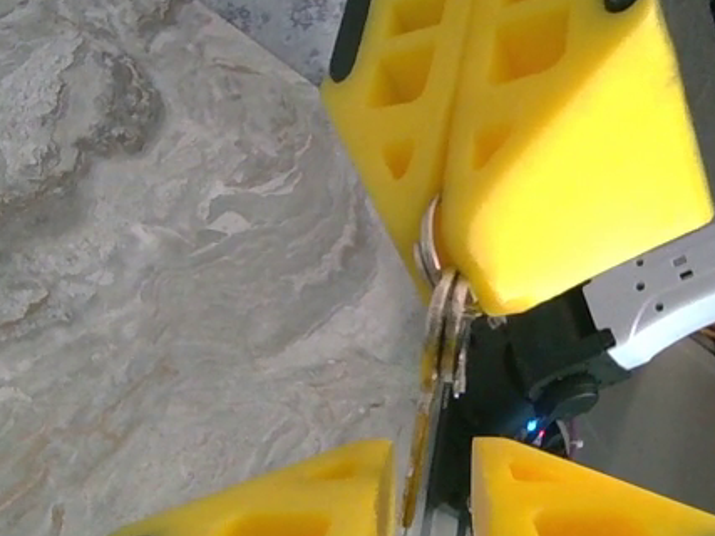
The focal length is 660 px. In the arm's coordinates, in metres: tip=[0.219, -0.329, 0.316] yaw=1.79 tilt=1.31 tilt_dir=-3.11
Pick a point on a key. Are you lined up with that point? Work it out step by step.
Key: at (446, 302)
Where the gripper would land if lowered straight down: below the picture
Error right in the picture ≈ -0.016 m
Error up in the picture ≈ 0.008 m
Picture right, in the arm's axes = (cos(yaw), sin(yaw)) = (cos(1.79), sin(1.79)) = (-0.217, 0.976)
Picture up, in the arm's axes = (-sin(yaw), cos(yaw)) = (-0.976, -0.217)
Move = error right · picture right + error up · picture up = -0.016 · (-0.217, 0.976) + 0.008 · (-0.976, -0.217) = (-0.004, -0.017) m
New position = tip + move = (0.219, -0.329) + (-0.004, -0.017) = (0.215, -0.346) m
Distance to move = √((-0.004)² + (-0.017)²) = 0.017 m
Lined up (within 0.02 m)? 0.017 < 0.02, so yes
